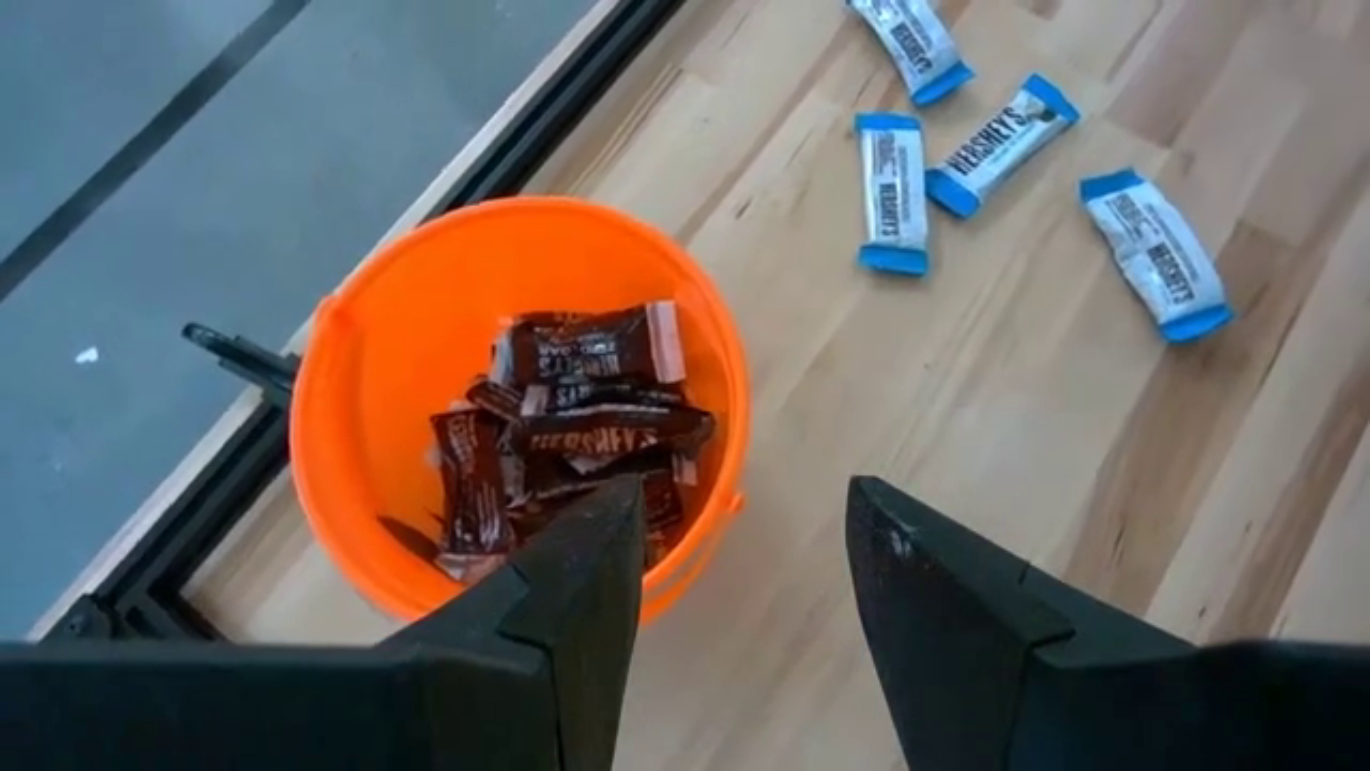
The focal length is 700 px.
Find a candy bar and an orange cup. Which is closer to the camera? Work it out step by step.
Candy bar: pixel (891, 253), depth ≈ 34.4 cm
Orange cup: pixel (521, 255), depth ≈ 26.0 cm
Depths: 26.0 < 34.4
Closer: orange cup
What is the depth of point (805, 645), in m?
0.30
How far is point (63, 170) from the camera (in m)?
1.49
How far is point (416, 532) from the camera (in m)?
0.26
